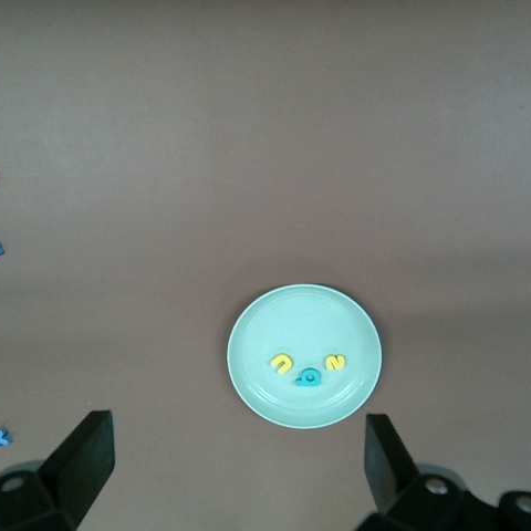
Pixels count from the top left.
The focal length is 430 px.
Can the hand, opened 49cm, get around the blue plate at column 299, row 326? yes
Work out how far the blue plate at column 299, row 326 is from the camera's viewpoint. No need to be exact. approximately 57cm
